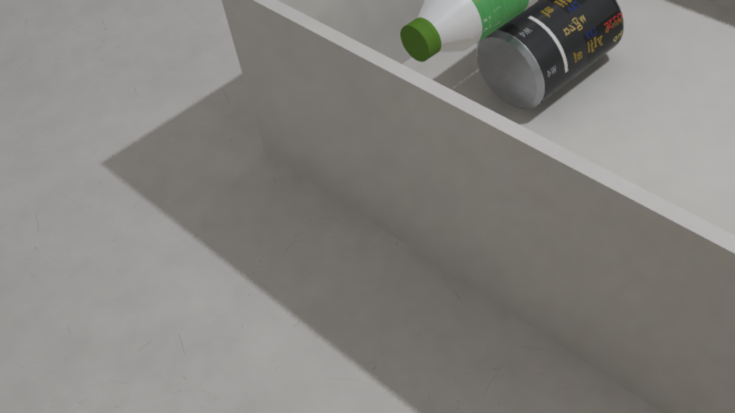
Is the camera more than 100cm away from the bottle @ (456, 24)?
Nope
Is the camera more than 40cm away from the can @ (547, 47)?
Yep
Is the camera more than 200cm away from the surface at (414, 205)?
Nope
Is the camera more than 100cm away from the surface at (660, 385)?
Nope
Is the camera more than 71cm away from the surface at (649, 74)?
Yep
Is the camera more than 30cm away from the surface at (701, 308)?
Yep
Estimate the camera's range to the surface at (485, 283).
76.1cm
